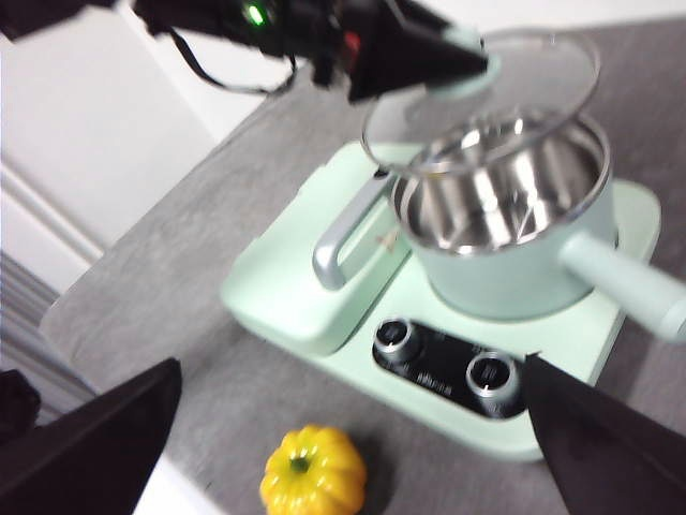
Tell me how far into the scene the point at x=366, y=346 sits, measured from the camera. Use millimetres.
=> 407 mm.
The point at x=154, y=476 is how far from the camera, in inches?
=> About 19.1 in.
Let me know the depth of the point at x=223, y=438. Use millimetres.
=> It's about 479 mm away.
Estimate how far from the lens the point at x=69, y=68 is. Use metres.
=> The depth is 1.259 m.
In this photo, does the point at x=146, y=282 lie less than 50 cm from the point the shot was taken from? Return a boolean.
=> False
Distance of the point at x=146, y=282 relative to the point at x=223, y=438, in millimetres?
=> Somewhere around 344 mm.
